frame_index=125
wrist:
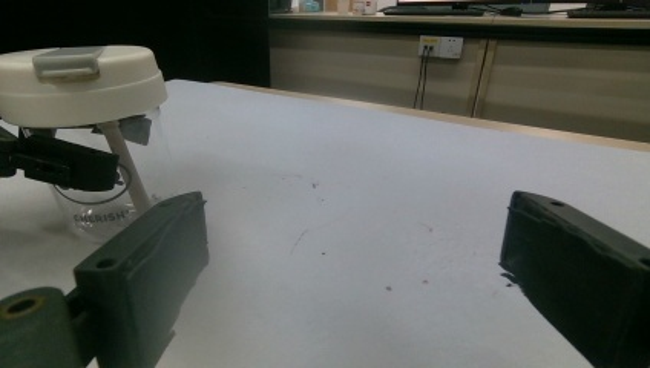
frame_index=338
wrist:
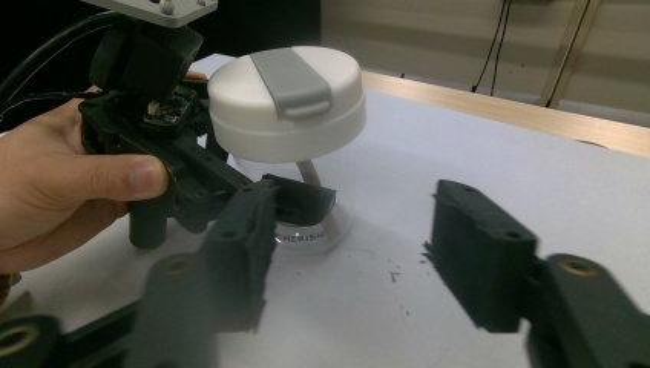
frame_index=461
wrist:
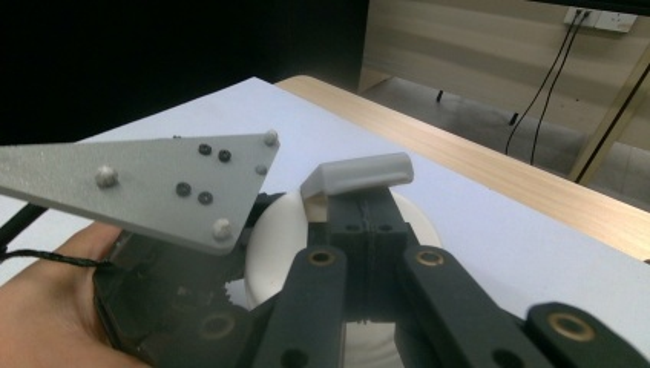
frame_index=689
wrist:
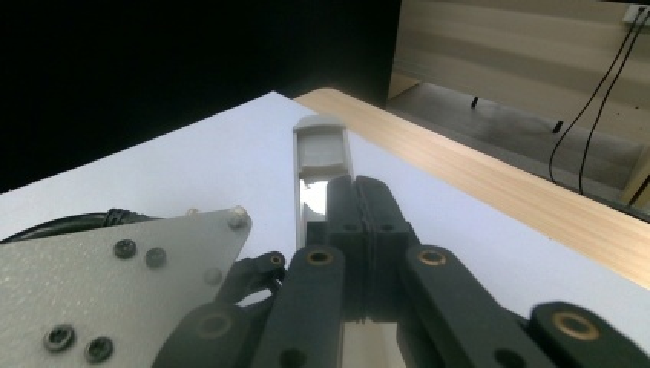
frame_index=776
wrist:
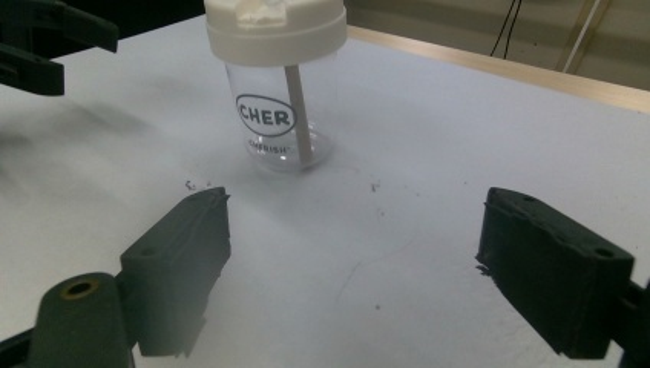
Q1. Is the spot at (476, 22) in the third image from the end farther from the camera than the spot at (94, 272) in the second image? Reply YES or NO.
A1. YES

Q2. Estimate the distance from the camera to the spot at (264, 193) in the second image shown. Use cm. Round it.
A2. approximately 9cm

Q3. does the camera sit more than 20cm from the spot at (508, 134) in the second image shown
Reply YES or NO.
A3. YES

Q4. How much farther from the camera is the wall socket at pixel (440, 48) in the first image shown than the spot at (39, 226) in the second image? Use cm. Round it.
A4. 124cm

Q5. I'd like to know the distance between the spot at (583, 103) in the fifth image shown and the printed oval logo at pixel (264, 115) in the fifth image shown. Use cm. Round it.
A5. approximately 29cm

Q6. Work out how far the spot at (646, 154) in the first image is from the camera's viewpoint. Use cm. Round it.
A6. approximately 34cm

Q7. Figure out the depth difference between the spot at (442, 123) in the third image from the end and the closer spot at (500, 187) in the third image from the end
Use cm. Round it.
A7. approximately 142cm

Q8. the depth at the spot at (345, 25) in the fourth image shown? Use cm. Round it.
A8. approximately 104cm

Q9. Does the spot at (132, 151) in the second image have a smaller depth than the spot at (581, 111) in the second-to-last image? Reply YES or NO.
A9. YES

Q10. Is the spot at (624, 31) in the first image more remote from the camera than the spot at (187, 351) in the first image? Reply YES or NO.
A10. YES

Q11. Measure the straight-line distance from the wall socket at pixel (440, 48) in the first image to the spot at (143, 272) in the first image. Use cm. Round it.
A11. approximately 153cm

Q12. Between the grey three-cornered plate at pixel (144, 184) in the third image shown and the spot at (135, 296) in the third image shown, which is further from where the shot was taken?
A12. the spot at (135, 296) in the third image shown

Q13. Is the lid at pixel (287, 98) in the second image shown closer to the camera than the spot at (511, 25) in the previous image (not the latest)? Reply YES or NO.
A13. YES

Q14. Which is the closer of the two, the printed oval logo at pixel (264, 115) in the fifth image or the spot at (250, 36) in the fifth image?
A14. the spot at (250, 36) in the fifth image

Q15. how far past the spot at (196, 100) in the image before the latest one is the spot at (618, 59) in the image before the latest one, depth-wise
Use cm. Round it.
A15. approximately 25cm

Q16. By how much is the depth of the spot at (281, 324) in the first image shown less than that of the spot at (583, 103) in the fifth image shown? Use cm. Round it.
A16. 13cm

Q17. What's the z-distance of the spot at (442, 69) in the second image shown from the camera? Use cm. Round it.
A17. approximately 145cm

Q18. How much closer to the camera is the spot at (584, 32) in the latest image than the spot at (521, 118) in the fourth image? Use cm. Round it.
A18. 59cm

